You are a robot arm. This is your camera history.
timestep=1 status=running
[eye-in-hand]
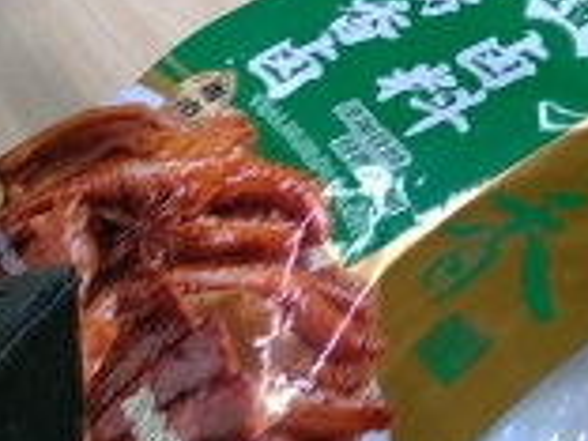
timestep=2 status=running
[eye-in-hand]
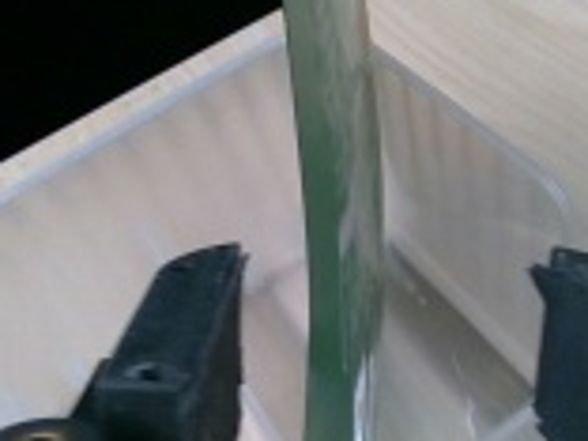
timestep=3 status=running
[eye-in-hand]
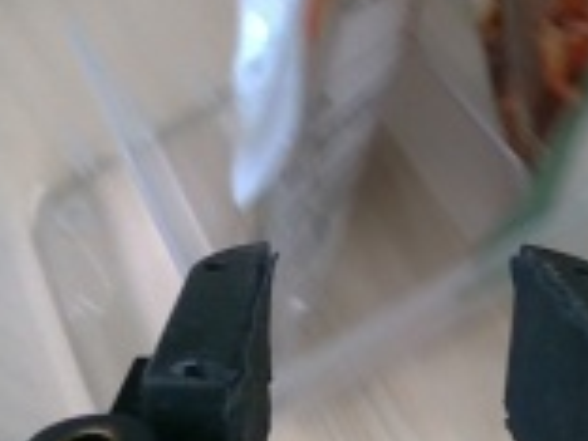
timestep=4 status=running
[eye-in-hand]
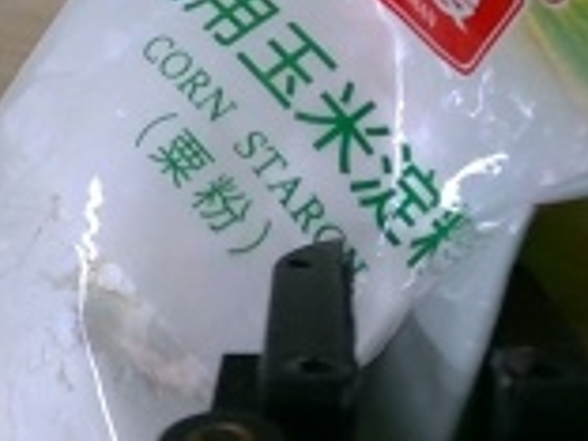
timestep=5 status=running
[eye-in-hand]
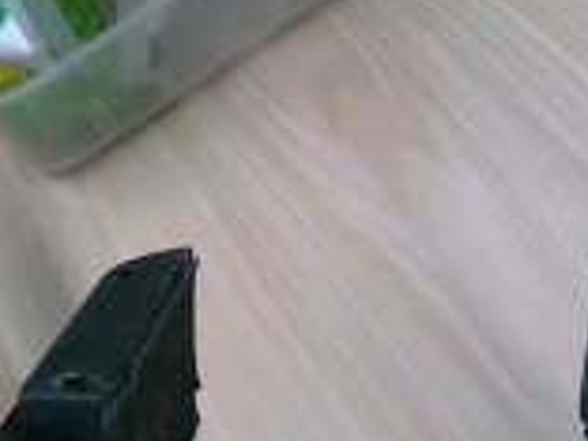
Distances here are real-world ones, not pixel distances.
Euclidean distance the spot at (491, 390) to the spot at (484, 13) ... 0.14 metres
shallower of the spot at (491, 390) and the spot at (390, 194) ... the spot at (491, 390)
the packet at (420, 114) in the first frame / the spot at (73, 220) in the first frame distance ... 0.10 metres
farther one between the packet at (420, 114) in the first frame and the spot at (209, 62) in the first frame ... the spot at (209, 62) in the first frame
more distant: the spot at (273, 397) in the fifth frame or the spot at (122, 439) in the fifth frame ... the spot at (273, 397) in the fifth frame
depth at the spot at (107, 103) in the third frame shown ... 0.29 metres
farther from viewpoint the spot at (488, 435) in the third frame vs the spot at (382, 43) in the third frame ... the spot at (488, 435) in the third frame
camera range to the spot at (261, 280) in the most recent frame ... 0.26 metres
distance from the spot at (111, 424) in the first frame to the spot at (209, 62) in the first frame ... 0.11 metres
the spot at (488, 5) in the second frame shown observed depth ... 0.42 metres
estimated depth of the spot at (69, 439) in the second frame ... 0.07 metres
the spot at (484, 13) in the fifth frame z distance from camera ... 0.29 metres
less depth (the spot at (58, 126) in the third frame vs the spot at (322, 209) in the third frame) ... the spot at (322, 209) in the third frame
